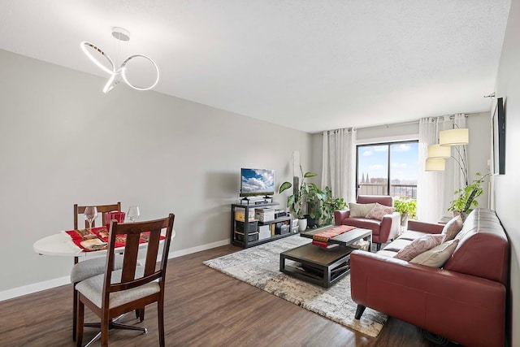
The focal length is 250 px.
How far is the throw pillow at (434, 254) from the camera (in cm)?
188.0
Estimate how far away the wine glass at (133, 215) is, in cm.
203.9
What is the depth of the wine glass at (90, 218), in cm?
202.3
